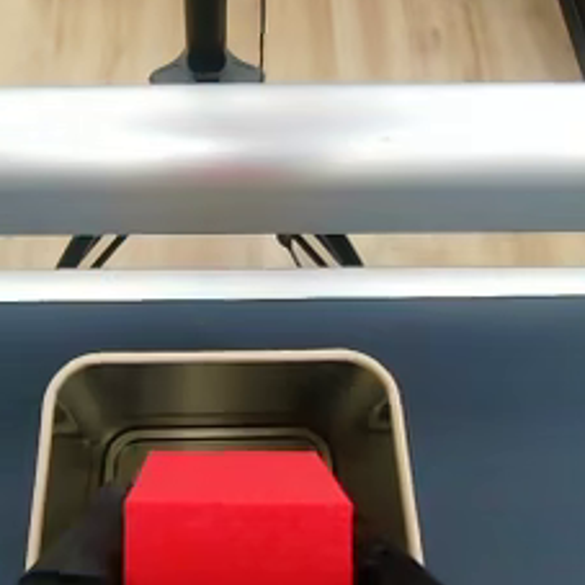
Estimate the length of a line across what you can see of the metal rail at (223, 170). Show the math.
True size ≈ 4.2 cm
Opposite edges: (223, 85), (224, 232)
Size in the image = √((224 - 223)² + (232 - 85)²) = 147 px
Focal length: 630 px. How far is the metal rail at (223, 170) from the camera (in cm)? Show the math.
Depth = focal length · true size / size in the image = 630 · 4.2 / 147 = 18.0 cm
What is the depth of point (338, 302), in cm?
24.9
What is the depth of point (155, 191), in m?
0.178
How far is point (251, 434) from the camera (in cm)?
19.7
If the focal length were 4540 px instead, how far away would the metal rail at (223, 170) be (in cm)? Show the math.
Depth = focal length · true size / size in the image = 4540 · 4.2 / 147 = 129.7 cm
